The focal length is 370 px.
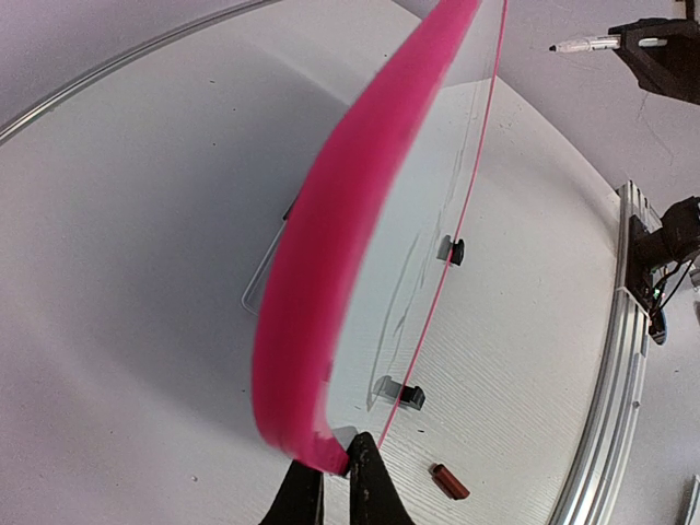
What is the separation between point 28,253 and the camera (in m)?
0.245

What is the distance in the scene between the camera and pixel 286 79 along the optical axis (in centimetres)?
42.3

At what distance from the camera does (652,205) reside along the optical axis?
1.999 ft

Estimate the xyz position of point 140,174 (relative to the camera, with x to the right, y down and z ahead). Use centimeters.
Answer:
(-18.7, -7.6, 30.9)

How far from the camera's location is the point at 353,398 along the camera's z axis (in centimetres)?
28.5

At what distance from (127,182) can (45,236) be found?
0.093m

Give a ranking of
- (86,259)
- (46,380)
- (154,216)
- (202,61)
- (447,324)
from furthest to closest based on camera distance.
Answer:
(202,61) > (447,324) > (154,216) > (86,259) > (46,380)

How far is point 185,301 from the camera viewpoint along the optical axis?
27.8cm

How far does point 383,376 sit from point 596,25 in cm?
67.7

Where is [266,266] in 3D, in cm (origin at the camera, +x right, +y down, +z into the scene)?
(-6.3, 0.9, 31.3)

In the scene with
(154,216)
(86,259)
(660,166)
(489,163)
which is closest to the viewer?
(86,259)

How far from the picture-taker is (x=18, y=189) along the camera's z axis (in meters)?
0.261

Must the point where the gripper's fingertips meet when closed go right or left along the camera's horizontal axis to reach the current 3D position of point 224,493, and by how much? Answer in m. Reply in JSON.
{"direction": "left", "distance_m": 0.085}

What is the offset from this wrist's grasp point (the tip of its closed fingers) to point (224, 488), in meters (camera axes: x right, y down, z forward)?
(-0.085, 0.119, 0.134)

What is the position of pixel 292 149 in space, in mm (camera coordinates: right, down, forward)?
(-50, -111, 376)

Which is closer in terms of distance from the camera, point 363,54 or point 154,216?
point 154,216

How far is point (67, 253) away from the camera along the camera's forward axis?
258 mm

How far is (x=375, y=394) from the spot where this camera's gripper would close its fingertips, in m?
0.213

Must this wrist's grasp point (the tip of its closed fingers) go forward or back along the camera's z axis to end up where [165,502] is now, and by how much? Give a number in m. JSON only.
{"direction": "forward", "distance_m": 0.115}

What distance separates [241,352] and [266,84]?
0.309m

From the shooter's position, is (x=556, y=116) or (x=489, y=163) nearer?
(x=489, y=163)

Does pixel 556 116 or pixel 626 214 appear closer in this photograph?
pixel 626 214

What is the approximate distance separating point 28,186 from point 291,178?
0.267m

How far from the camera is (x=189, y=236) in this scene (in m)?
0.301

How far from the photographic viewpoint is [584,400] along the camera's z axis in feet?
1.202

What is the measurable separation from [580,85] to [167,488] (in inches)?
32.77

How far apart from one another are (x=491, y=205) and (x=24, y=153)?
0.541 m
